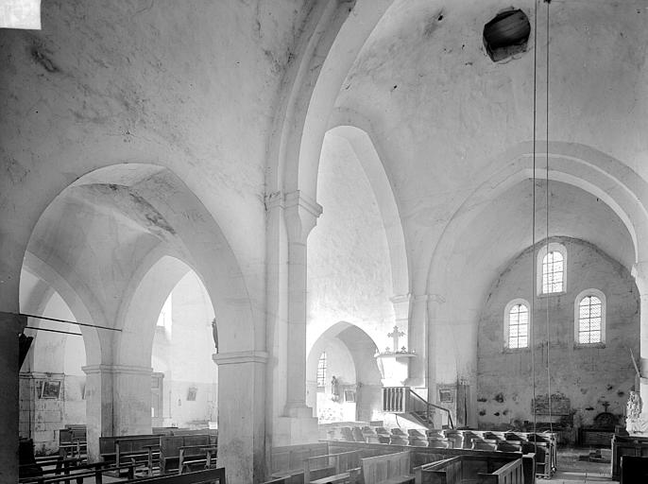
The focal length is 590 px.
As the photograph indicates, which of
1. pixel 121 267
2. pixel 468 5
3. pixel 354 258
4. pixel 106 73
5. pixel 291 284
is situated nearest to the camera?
pixel 106 73

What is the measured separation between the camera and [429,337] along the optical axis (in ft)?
46.3

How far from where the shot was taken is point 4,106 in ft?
17.4

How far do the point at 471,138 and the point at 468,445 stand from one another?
667 cm

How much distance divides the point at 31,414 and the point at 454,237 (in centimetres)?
1227

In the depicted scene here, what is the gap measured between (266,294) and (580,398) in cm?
1600

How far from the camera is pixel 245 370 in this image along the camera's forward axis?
316 inches

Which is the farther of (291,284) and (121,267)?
(121,267)

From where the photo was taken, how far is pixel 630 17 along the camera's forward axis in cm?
1029

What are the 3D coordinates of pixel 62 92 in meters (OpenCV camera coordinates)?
(-2.59, -1.48, 5.82)

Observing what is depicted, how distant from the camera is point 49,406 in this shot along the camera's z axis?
54.4ft

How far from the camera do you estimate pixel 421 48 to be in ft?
37.3

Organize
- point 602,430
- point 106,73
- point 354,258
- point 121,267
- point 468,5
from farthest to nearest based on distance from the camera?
point 602,430 → point 354,258 → point 121,267 → point 468,5 → point 106,73

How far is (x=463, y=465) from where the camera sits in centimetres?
842

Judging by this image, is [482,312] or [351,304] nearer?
[351,304]

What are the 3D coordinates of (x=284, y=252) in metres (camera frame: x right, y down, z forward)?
(-0.57, 0.16, 8.59)

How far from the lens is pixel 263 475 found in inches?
305

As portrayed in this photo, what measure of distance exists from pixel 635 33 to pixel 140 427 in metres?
12.5

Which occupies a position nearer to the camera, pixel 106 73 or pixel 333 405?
pixel 106 73

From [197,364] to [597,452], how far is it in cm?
1344

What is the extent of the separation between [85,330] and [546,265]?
16.3m

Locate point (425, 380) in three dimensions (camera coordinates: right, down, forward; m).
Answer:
(2.39, 3.26, 13.83)

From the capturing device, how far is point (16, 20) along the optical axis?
2.19 meters
